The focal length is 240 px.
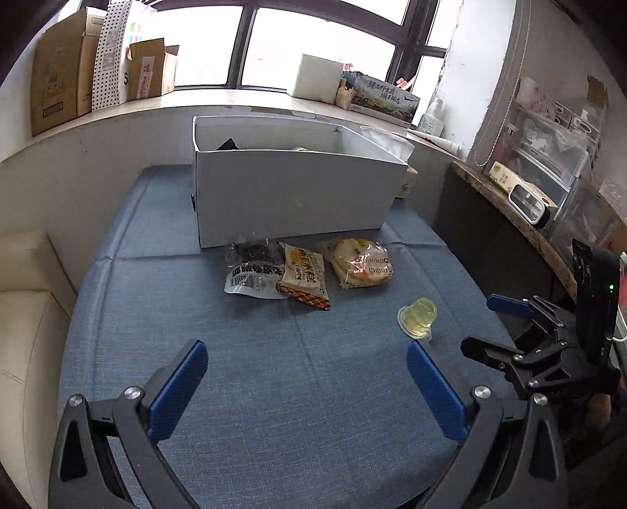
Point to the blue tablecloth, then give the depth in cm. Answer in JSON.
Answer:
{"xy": [254, 391], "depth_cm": 17.4}

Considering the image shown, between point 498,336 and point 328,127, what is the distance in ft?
1.59

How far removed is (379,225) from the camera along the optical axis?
38.6 centimetres

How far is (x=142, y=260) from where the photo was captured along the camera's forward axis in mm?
234

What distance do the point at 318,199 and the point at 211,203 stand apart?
0.13m

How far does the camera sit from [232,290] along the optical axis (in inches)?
8.51

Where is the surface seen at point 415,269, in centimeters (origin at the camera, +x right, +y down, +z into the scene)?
(15.7, -0.2, 33.3)

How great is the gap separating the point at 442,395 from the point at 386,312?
19.8 centimetres

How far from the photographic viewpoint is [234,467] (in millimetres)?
125

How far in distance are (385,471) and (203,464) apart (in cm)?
14.3

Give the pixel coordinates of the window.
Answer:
(313, 43)

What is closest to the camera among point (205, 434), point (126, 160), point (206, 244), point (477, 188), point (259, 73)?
point (205, 434)

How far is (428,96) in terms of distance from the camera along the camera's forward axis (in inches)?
28.75

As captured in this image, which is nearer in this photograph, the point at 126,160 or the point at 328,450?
the point at 328,450

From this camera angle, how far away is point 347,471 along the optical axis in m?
0.14

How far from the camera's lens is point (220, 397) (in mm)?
163

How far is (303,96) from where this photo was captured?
701mm

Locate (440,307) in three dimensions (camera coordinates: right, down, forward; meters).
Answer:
(0.178, 0.049, 0.290)

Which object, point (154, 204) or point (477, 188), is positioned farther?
point (477, 188)
